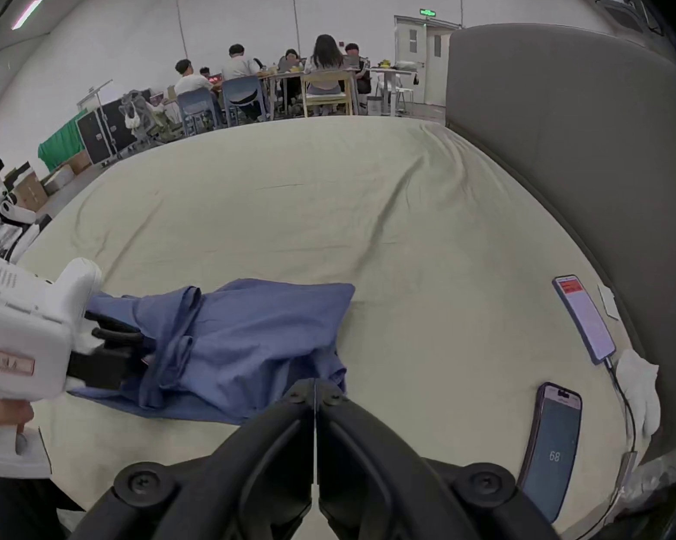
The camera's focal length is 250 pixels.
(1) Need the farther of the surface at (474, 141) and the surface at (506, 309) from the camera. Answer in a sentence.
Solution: Depth comparison of the surface at (474, 141) and the surface at (506, 309): the farther is the surface at (474, 141).
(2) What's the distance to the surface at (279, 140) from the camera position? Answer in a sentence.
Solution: The distance between the camera and the surface at (279, 140) comes out to 799mm.
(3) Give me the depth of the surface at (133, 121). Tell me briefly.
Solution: The surface at (133, 121) sits 2315mm from the camera.
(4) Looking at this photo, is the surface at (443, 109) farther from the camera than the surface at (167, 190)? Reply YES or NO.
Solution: YES
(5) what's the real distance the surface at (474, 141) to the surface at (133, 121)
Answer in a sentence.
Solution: Measured point to point, the surface at (474, 141) and the surface at (133, 121) are 4165mm apart.
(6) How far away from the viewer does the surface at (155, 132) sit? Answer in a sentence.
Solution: In camera coordinates, the surface at (155, 132) has a depth of 2790mm.
